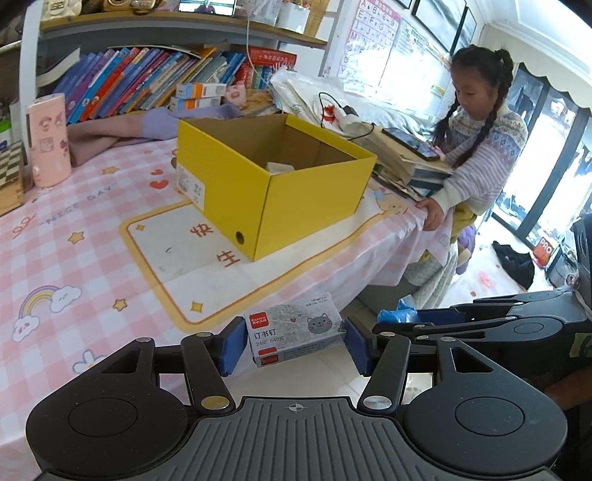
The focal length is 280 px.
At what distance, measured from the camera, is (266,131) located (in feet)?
1.606

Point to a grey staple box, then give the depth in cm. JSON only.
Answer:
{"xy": [296, 331], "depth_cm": 13.9}

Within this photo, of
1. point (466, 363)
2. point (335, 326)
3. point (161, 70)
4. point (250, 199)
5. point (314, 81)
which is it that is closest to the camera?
point (466, 363)

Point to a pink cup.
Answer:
(48, 140)

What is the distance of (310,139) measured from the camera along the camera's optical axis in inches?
19.33

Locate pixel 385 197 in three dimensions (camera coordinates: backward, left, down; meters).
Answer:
(-0.589, -0.196, -0.130)

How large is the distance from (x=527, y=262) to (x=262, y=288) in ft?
9.734

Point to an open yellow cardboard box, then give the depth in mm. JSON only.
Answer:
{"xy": [281, 185], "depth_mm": 280}

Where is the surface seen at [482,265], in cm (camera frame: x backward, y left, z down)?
(-208.4, -164.7, 8.7)

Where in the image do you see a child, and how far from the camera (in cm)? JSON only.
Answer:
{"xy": [477, 140], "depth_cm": 57.9}

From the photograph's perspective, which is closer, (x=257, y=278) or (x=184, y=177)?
(x=257, y=278)

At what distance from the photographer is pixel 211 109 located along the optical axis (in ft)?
2.219

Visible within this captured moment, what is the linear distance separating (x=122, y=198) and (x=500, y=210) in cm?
447.9

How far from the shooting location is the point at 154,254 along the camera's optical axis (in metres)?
0.303

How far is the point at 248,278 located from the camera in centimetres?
31.6

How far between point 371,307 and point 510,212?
3.518m

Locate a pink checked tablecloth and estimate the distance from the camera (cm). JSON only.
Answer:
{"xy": [74, 229], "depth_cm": 29.1}

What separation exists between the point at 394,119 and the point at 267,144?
1.447m

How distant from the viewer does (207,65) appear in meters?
0.645

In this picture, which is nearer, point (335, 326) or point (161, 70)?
point (335, 326)

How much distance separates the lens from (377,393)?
0.210ft

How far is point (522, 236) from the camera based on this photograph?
301.7 centimetres
